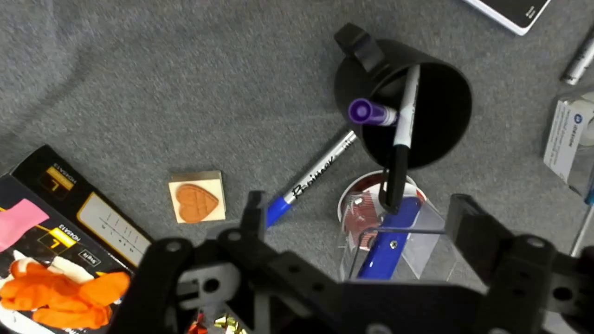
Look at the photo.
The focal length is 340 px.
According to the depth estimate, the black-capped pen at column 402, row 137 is 10.2 in from the camera.
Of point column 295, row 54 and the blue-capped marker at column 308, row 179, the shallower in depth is point column 295, row 54.
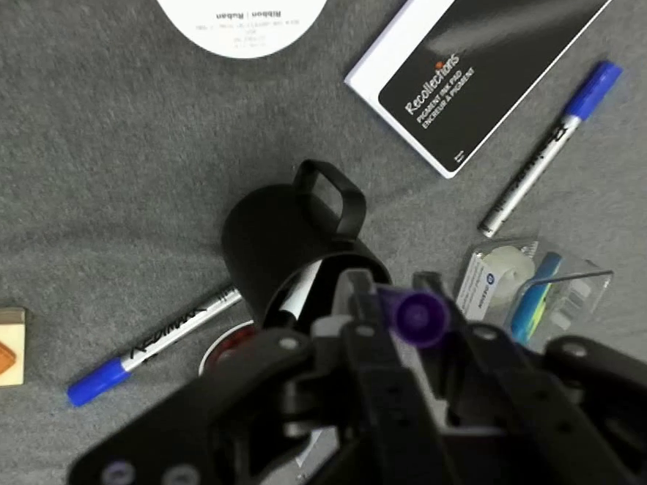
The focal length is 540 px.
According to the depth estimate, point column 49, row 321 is 14.3 in from the camera.
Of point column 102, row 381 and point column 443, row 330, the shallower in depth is point column 443, row 330.
